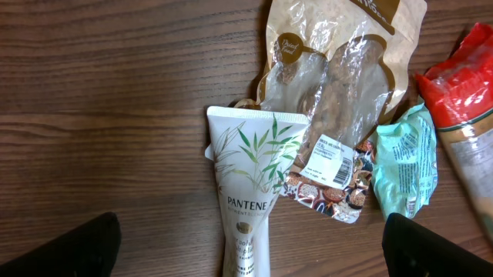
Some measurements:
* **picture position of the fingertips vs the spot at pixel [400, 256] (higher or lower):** Higher
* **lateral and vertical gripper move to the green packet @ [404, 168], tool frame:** 15.2 cm to the right and 6.0 cm down
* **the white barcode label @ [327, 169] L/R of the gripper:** Right
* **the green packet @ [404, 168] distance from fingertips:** 20.9 cm
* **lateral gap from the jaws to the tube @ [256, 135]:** 0.7 cm to the right
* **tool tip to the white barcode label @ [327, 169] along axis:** 11.3 cm
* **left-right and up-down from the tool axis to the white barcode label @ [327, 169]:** 7.0 cm to the right and 4.8 cm down
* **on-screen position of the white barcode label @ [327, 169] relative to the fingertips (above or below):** Above
